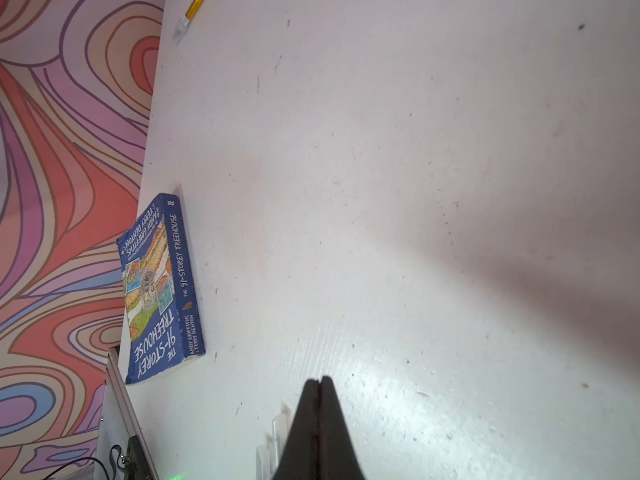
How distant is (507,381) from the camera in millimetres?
122

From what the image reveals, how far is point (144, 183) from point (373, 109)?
0.44 m

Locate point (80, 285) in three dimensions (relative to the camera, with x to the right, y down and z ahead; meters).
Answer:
(-0.453, 0.079, 0.509)

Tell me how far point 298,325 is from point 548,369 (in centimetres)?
15.1

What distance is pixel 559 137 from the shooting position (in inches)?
4.48

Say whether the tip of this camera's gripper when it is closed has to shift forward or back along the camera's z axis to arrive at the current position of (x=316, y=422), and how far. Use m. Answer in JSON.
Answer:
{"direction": "back", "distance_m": 0.023}

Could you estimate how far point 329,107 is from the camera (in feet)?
0.65

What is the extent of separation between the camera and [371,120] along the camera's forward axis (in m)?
0.17

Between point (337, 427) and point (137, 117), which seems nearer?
point (337, 427)

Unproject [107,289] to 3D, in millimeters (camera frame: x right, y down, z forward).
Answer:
(-427, 93, 542)

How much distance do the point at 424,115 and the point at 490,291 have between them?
9.5 cm

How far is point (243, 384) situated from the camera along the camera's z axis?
255 mm

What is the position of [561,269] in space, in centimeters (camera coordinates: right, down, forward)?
(10.1, 1.2, 11.2)

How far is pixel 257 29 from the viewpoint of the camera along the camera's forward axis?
10.38 inches

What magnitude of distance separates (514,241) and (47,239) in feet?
2.13

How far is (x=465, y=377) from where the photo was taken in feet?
0.44

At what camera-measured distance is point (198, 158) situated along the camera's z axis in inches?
13.15

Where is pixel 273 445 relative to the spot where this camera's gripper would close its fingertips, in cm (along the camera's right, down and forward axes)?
(-4.0, 10.9, 12.8)

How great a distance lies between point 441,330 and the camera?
14.2cm

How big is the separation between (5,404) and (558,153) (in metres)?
0.82

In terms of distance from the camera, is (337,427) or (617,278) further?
(617,278)

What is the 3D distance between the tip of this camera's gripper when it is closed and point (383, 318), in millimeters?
78

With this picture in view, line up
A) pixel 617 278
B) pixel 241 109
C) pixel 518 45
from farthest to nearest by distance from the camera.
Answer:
pixel 241 109, pixel 518 45, pixel 617 278

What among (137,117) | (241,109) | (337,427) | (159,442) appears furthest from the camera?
(137,117)

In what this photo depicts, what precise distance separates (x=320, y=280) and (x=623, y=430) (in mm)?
154

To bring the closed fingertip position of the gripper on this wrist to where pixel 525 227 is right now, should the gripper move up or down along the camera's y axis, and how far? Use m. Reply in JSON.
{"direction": "up", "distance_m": 0.056}

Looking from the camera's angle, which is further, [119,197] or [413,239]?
[119,197]
